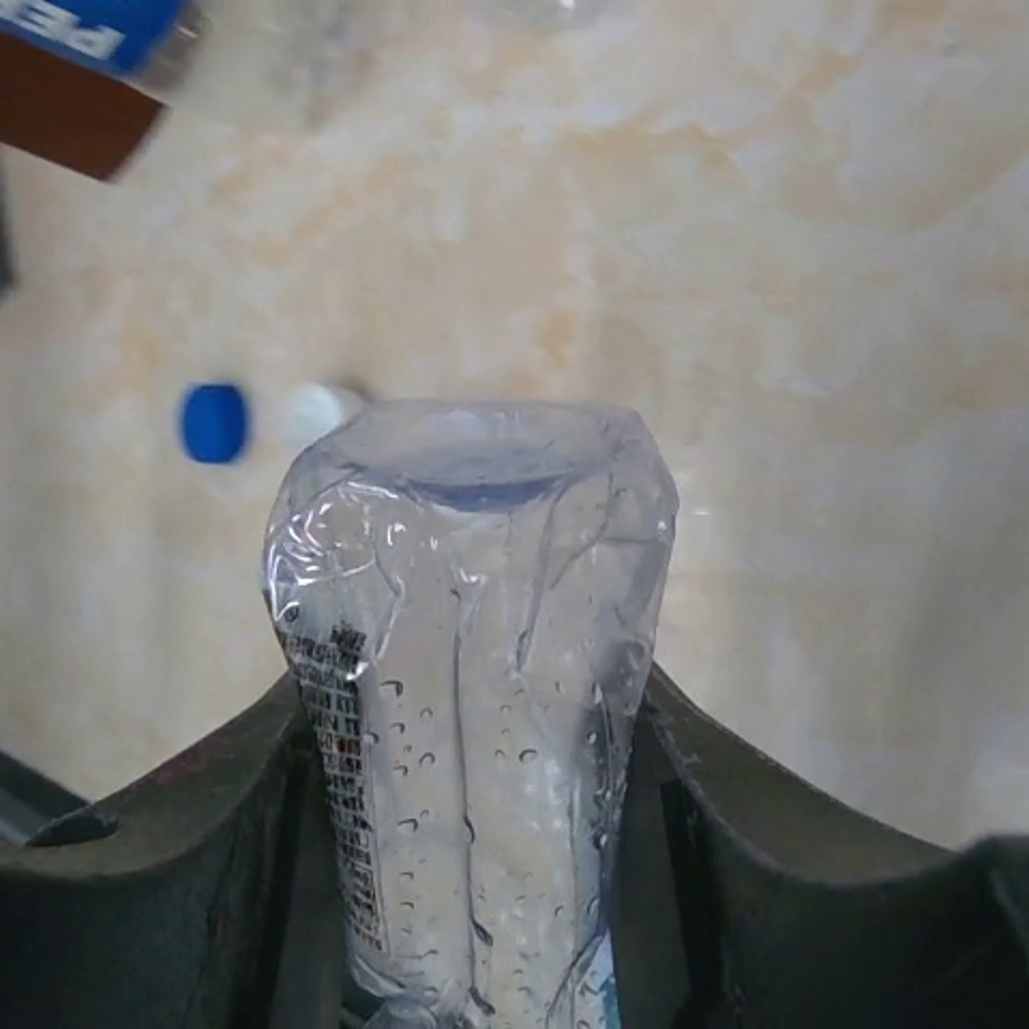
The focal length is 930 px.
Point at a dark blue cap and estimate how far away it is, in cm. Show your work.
Pixel: (217, 419)
Endpoints: (214, 384), (214, 461)
Size in pixels = 461 - 384 = 77 px
Physical size ≈ 2.8 cm
Depth = focal length · physical size / size in pixels = 930 · 2.8 / 77 = 33.8 cm
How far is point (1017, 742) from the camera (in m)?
0.184
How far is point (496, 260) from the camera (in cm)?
26.4
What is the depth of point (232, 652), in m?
0.357
